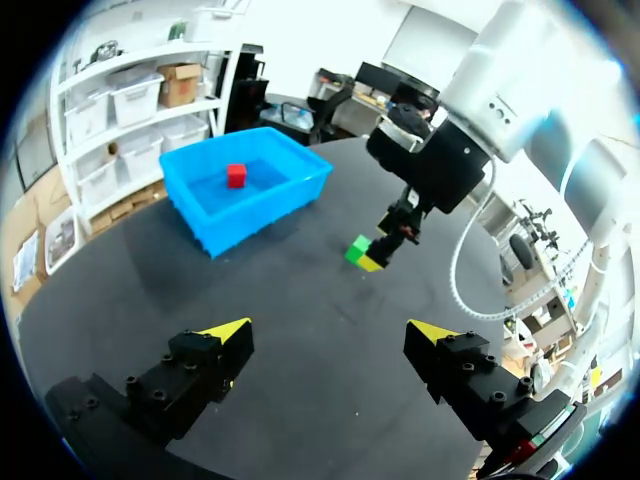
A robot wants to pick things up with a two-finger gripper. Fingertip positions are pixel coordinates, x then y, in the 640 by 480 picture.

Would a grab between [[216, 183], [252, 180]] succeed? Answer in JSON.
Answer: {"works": true}

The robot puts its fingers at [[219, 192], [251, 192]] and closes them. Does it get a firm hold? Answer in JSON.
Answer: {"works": false, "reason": "misses"}

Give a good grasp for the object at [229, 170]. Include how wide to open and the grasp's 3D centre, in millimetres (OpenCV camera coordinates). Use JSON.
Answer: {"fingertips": [[220, 181], [250, 181]], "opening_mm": 52, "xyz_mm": [-157, -106, 318]}

